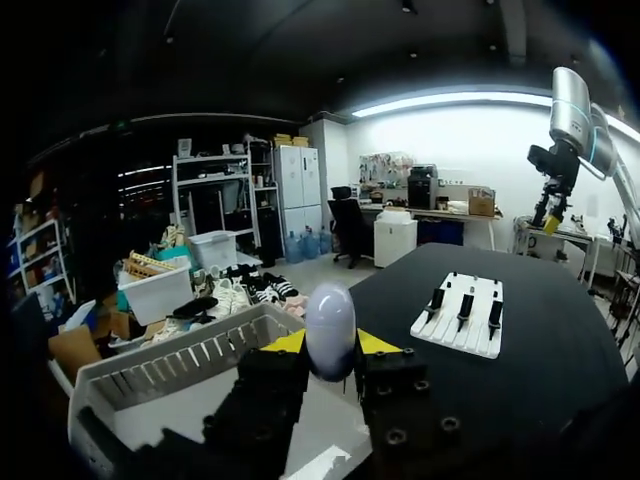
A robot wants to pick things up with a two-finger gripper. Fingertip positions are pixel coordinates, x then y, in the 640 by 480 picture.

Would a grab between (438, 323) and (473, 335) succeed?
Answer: No

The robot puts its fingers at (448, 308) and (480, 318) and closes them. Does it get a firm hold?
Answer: Yes

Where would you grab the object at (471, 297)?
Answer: [[453, 312], [474, 317]]

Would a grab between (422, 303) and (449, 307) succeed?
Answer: Yes

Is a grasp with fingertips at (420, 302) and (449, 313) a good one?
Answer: Yes

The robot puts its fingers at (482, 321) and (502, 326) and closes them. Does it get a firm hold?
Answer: Yes

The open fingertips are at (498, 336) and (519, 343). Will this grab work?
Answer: No

